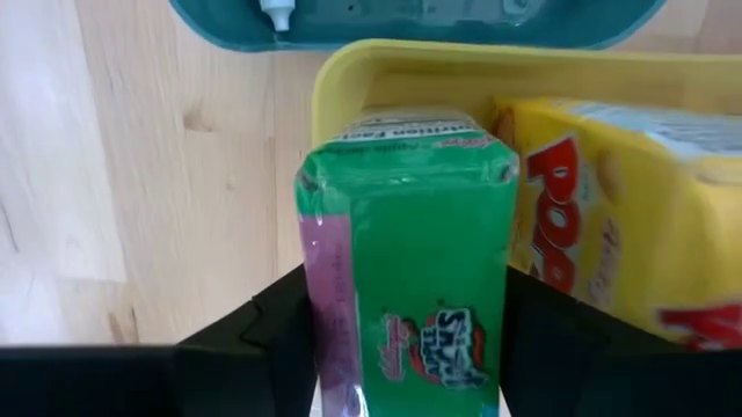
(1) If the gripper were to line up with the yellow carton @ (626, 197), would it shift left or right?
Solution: Right
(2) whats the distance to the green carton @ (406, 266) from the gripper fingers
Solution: 4 cm
